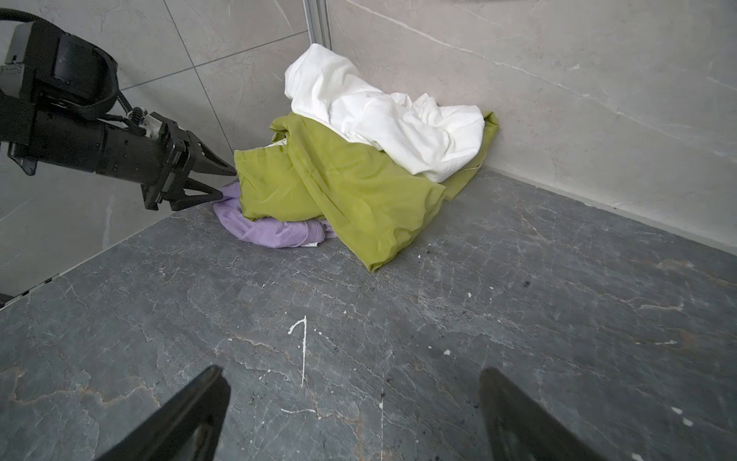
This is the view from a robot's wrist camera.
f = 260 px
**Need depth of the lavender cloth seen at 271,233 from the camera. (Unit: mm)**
It's about 358mm away.

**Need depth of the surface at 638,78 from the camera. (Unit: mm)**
Maybe 292mm.

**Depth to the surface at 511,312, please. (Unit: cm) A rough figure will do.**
I'd say 27cm.

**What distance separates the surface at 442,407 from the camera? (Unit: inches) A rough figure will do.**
It's 9in away.

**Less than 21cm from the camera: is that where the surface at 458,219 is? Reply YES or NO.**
NO

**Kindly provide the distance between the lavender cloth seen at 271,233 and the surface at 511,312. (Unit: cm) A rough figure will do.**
It comes to 30cm.

